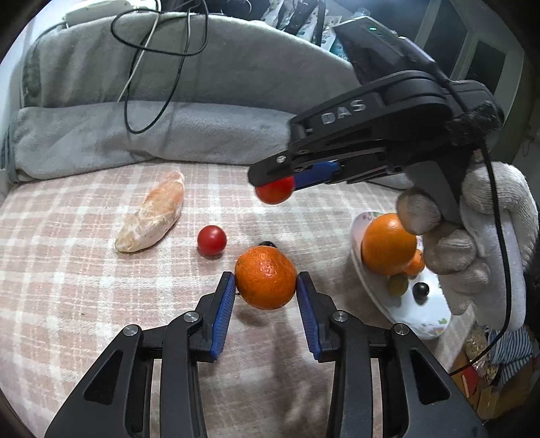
Question: will need to grip the mandarin, how wide is it
A) 0.040 meters B) 0.068 meters
Answer: A) 0.040 meters

Question: camera to the smaller cherry tomato distance pls
A) 0.161 meters B) 0.079 meters
Answer: A) 0.161 meters

Question: what depth is the grey blanket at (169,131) at
A) 0.305 meters B) 0.209 meters C) 0.143 meters
Answer: B) 0.209 meters

Question: How far would I have to move to get from the mandarin at (266,281) to the smaller cherry tomato at (212,239) in a straight line?
A) 0.070 meters B) 0.152 meters C) 0.032 meters
Answer: A) 0.070 meters

Question: Distance of the flowered plate from the lens?
A) 0.152 meters B) 0.015 meters C) 0.032 meters D) 0.070 meters
Answer: A) 0.152 meters

